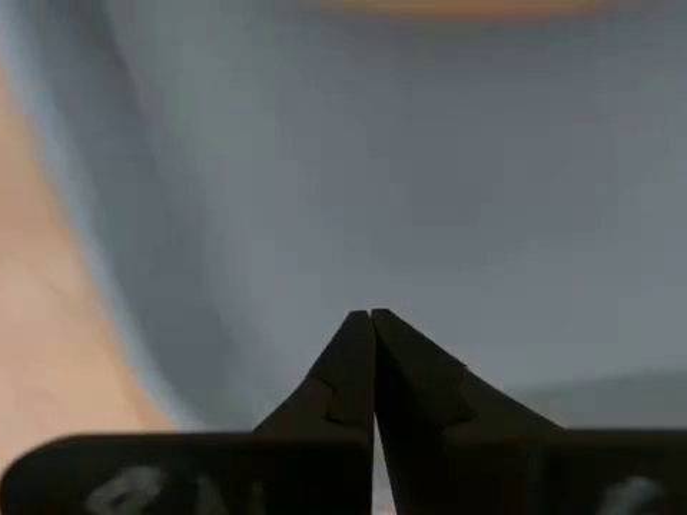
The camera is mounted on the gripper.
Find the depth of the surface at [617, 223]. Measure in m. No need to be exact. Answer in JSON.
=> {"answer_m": 0.12}
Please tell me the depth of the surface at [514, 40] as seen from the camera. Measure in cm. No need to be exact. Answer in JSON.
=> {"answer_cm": 11}
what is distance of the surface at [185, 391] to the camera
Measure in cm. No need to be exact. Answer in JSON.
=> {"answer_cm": 15}
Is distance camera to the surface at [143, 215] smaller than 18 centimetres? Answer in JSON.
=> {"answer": true}
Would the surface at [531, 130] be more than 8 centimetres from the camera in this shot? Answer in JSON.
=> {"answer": true}
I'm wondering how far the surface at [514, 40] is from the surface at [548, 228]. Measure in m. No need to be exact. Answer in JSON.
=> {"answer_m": 0.04}
